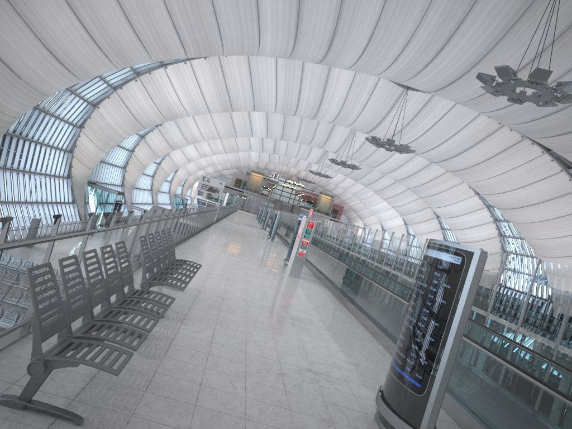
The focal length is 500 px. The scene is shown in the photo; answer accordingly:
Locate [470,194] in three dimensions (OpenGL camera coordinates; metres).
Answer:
(22.66, 2.43, -60.81)

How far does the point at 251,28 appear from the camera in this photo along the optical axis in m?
26.0

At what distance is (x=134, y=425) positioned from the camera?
335cm

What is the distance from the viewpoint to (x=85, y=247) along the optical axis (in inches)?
222

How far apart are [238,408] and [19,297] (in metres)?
2.08

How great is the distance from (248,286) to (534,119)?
83.3 ft

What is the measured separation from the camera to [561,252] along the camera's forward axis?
46.9 metres

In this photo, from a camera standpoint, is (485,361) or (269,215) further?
(269,215)

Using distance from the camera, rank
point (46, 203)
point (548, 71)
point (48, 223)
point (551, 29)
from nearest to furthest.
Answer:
point (48, 223)
point (548, 71)
point (551, 29)
point (46, 203)

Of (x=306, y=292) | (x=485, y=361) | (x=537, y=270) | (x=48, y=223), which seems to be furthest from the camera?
(x=306, y=292)

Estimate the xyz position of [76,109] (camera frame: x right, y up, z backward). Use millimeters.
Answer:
(-16217, 8119, -38402)

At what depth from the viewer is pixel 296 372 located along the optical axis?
563 cm

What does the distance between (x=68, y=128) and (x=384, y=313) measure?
3733cm

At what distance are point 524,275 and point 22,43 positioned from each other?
24.7 m

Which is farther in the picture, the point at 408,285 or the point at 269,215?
the point at 269,215

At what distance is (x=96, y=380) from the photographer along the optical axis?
12.7ft

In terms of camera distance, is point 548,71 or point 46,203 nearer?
point 548,71

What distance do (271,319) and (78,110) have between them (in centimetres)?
3651

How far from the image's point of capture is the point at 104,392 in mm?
3692

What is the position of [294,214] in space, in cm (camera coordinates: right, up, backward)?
(83, -3, -4730)

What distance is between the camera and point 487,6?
22.5 m

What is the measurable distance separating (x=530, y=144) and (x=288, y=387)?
4136cm

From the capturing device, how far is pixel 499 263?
8.88 m
